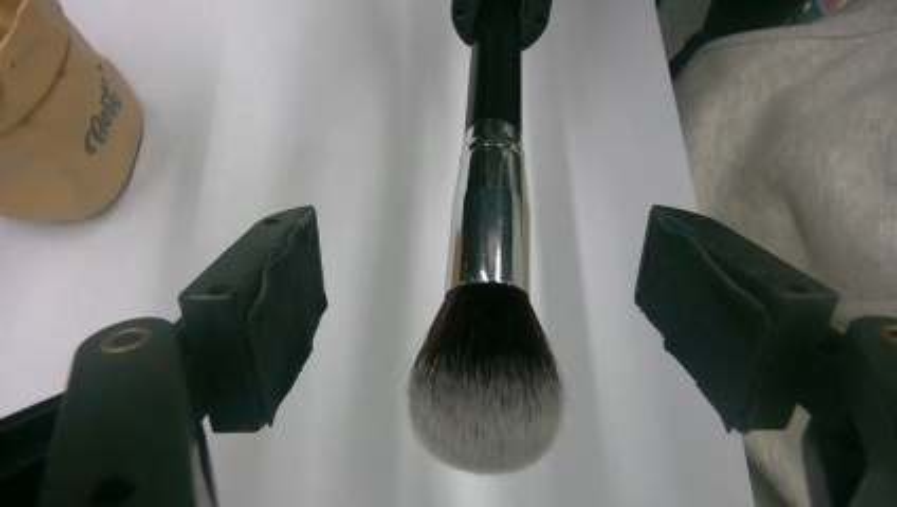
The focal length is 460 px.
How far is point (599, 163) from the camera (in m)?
0.244
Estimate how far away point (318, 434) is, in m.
0.192
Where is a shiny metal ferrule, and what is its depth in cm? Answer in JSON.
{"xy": [489, 222], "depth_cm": 10.4}
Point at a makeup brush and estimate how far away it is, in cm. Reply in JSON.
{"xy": [483, 385], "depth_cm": 8.5}
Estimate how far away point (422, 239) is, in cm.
22.3
